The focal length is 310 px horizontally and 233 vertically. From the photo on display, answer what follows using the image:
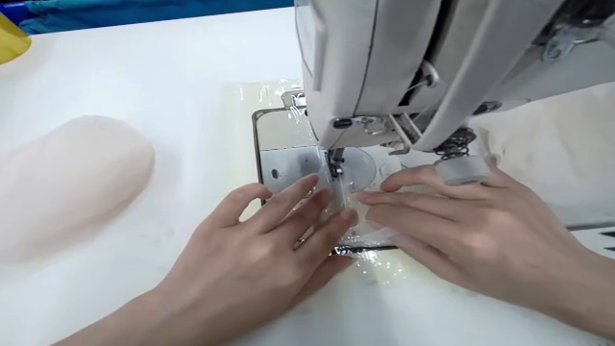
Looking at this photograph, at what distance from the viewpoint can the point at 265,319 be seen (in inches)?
7.22

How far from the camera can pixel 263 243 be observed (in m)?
0.184

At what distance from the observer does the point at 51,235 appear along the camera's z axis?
0.239m

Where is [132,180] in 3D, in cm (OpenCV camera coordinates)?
(-14.9, 0.8, 25.1)

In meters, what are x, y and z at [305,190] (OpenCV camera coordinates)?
(-0.002, 0.016, 0.231)

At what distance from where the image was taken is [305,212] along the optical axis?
228 mm

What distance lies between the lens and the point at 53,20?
17.28 inches

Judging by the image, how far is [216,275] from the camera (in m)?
0.178

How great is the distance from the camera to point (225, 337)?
17.9 cm

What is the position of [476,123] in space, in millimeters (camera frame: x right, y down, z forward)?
(145, -59, 277)

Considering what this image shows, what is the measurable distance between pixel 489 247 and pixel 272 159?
0.570 ft

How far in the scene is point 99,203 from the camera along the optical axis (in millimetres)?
242

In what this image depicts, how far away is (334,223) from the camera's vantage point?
236 mm
